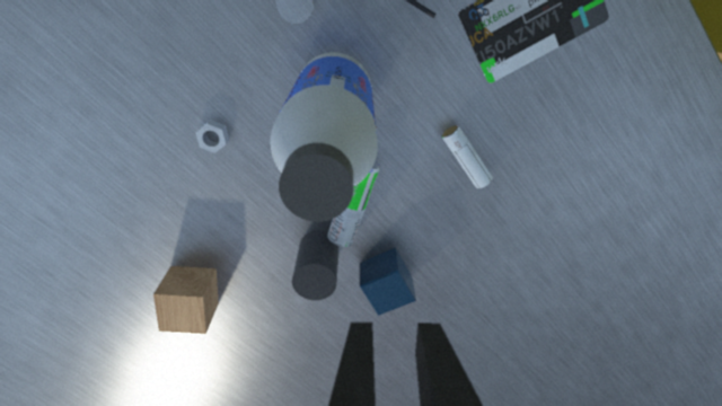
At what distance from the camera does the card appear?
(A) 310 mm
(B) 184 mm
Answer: (A)
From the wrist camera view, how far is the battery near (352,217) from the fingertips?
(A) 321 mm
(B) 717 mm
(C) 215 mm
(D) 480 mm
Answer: (C)
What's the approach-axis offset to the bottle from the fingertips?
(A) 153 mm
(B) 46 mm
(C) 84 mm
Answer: (C)
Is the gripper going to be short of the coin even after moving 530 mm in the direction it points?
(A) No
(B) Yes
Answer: (A)
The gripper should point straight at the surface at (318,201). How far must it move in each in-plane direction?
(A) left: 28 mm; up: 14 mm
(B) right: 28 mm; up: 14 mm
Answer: (A)
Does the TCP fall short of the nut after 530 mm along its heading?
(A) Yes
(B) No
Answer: (B)
